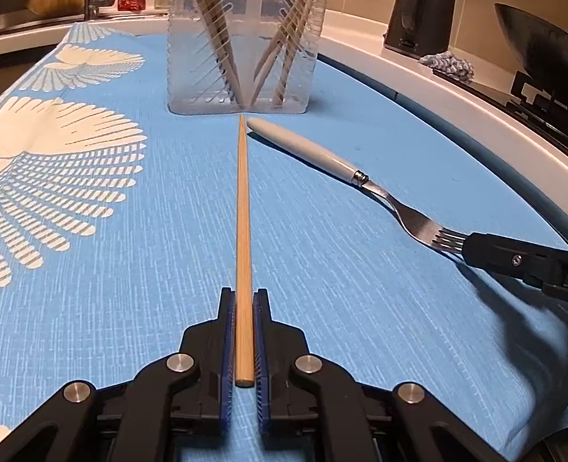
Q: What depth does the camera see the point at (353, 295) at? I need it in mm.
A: 144 millimetres
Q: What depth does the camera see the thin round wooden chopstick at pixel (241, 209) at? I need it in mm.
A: 180 millimetres
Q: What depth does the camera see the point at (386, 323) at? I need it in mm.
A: 133 millimetres
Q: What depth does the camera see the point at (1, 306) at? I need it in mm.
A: 98 millimetres
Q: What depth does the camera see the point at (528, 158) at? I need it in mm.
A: 267 millimetres
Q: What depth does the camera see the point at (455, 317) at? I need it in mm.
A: 142 millimetres
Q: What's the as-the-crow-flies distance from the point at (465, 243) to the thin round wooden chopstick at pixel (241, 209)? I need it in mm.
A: 128 millimetres
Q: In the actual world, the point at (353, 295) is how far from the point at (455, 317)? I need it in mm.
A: 55 millimetres
